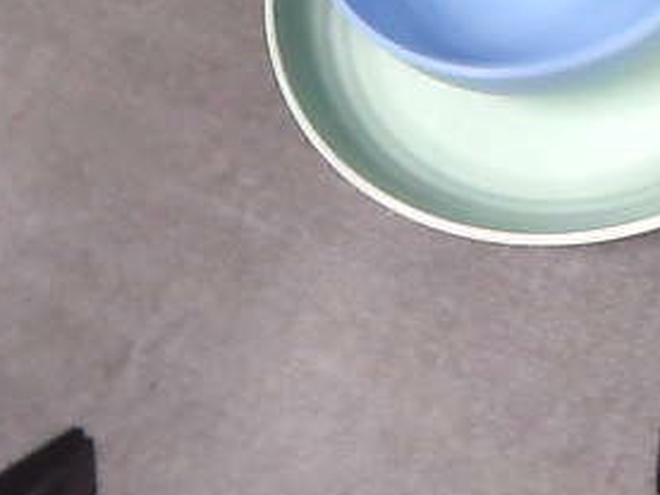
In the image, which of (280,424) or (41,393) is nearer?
(280,424)

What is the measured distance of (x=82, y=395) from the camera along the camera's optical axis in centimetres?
37.3

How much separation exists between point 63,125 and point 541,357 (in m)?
0.202

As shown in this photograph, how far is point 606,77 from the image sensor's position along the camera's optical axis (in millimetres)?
339

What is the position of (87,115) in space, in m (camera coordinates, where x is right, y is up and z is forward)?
(-0.091, 0.050, 0.409)

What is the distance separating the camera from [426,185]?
0.346m

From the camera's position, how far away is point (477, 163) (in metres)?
0.347

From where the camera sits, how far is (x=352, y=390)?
34.2 centimetres

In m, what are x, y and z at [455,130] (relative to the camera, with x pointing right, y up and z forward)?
(0.041, 0.039, 0.353)

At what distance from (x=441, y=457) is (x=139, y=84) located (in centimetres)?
18.1

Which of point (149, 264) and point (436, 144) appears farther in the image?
point (149, 264)

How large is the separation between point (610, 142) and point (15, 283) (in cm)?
21.6

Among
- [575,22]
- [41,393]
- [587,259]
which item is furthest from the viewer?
[41,393]

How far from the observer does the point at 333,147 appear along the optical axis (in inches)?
13.58

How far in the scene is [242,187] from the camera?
378mm

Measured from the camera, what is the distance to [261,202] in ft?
1.226

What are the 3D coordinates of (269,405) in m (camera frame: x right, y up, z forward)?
(-0.019, -0.051, 0.350)

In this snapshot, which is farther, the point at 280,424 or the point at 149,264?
the point at 149,264

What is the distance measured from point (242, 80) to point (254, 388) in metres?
0.114

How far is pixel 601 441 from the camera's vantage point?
312mm

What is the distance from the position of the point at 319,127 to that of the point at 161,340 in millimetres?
91

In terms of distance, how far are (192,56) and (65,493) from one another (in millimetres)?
305

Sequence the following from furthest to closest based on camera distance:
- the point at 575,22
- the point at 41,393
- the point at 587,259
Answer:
the point at 41,393 > the point at 575,22 > the point at 587,259
